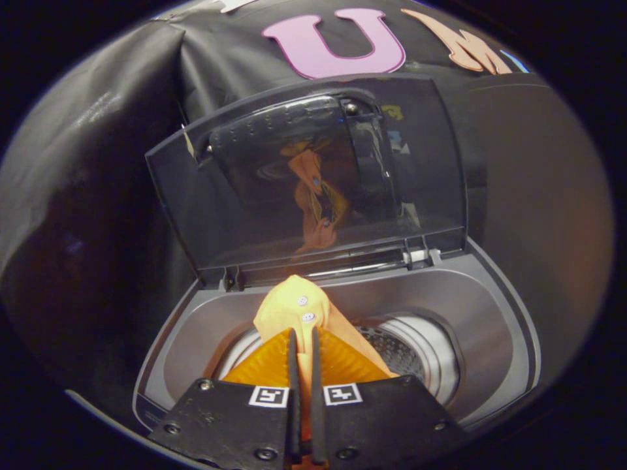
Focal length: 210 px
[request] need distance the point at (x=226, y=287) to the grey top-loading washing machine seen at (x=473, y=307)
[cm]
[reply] 27.6
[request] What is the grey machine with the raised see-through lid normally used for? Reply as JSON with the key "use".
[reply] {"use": "washing clothes"}
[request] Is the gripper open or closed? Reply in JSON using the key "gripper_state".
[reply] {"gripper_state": "closed"}
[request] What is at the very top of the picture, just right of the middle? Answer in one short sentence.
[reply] It is a purple letter U.
